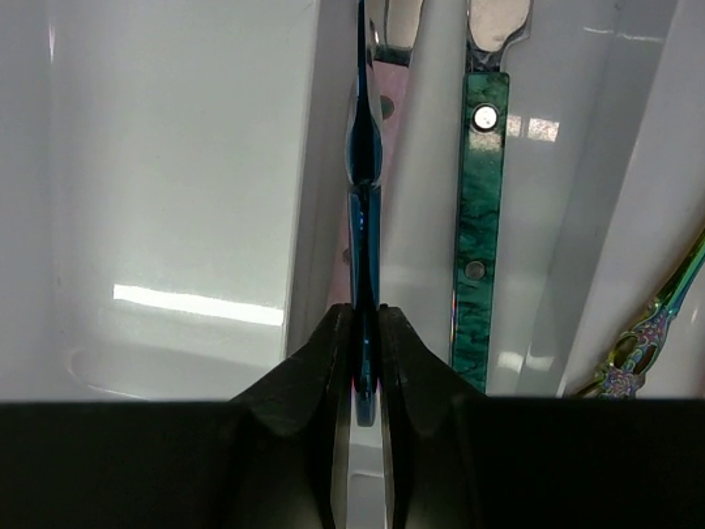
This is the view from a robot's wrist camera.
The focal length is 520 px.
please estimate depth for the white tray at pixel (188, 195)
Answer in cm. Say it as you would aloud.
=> seventeen centimetres
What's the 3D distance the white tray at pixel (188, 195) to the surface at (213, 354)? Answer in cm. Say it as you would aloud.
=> six centimetres
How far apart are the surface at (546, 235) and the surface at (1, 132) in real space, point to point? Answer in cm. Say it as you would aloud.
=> seventeen centimetres
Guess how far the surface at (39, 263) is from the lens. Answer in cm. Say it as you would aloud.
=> eighteen centimetres
